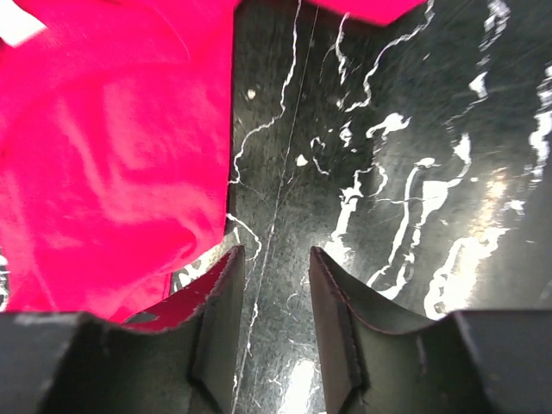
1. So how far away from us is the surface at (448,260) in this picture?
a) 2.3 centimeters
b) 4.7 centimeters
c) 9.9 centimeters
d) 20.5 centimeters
d
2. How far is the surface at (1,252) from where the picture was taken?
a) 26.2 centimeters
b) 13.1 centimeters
a
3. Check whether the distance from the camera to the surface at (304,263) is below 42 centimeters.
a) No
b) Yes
b
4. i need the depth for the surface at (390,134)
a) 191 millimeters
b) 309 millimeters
a
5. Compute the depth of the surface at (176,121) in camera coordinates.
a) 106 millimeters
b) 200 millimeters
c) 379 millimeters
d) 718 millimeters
b
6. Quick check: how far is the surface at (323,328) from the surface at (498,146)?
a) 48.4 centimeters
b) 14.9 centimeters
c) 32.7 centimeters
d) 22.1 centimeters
b
